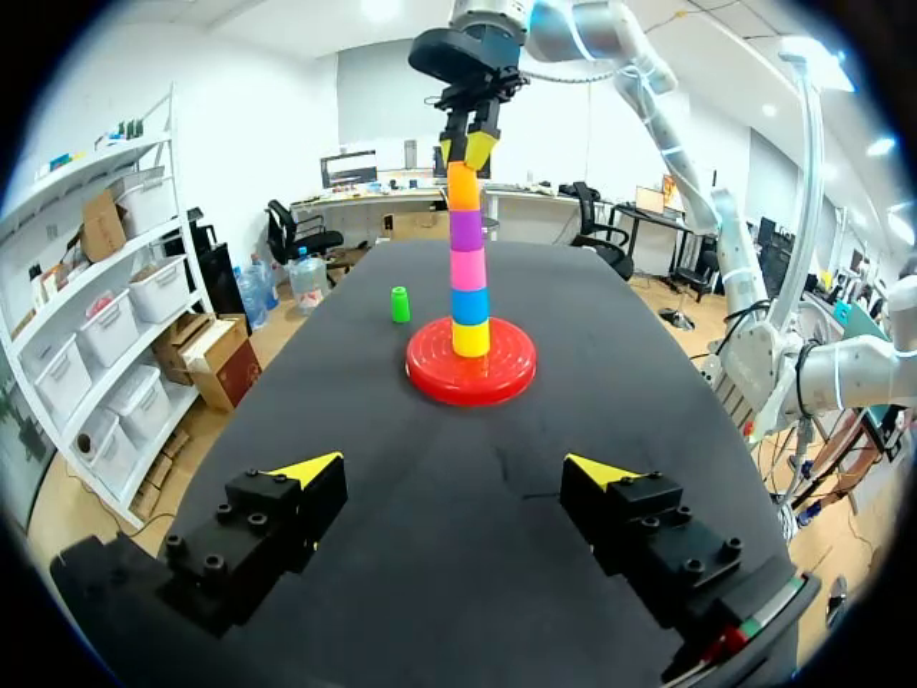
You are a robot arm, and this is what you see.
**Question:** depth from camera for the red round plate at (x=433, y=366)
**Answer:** about 0.356 m

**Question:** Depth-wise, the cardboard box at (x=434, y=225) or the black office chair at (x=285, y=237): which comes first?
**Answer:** the cardboard box

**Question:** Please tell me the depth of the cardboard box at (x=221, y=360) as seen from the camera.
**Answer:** about 1.096 m

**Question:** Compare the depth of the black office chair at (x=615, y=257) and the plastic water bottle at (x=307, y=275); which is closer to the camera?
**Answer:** the black office chair

